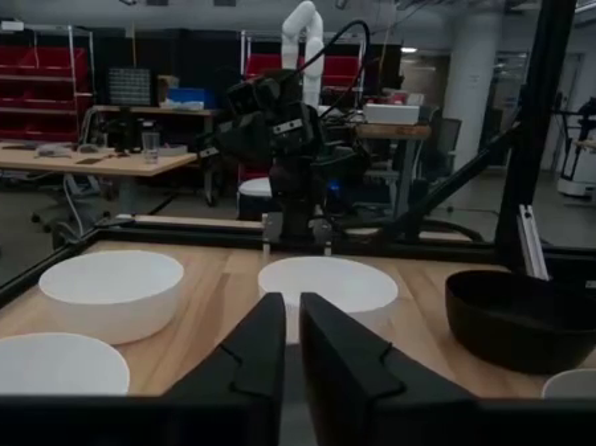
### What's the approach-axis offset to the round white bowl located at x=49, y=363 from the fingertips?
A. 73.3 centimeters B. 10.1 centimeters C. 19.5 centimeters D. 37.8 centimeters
C. 19.5 centimeters

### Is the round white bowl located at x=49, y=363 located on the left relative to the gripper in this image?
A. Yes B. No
A. Yes

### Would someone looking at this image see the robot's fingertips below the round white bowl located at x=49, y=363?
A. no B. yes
A. no

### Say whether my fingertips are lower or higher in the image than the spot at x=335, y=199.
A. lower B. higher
A. lower

